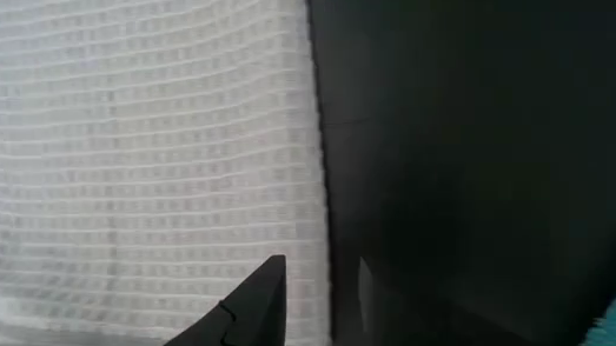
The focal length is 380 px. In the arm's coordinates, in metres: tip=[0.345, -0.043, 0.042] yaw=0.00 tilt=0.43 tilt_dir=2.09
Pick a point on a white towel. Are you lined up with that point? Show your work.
White towel: pixel (136, 93)
Where the gripper would land: (341, 256)
Offset right in the picture ≈ -0.099 m
Offset up in the picture ≈ 0.076 m
Picture right, in the arm's axes = (cos(yaw), sin(yaw)) = (cos(0.00), sin(0.00)) = (1.000, 0.000)
Picture up, in the arm's axes = (-sin(yaw), cos(yaw)) = (0.000, 1.000)
Move = offset right × picture right + offset up × picture up = -0.099 × (1.000, 0.000) + 0.076 × (0.000, 1.000) = (-0.099, 0.076) m
Target = tip + move = (0.345, -0.043) + (-0.099, 0.076) = (0.246, 0.033) m
Length of the move = √((-0.099)² + 0.076²) = 0.125 m
Lined up (within 0.02 m)? 0.125 ≥ 0.02, so no
